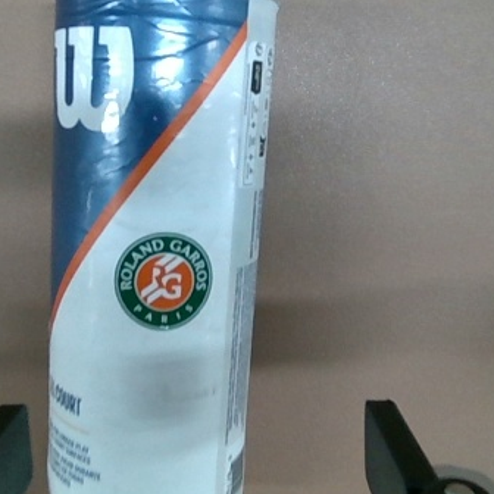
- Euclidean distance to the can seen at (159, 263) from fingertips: 1.8 in
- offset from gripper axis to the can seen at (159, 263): left by 0.5 in / up by 1.6 in
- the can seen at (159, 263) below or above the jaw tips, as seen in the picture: above
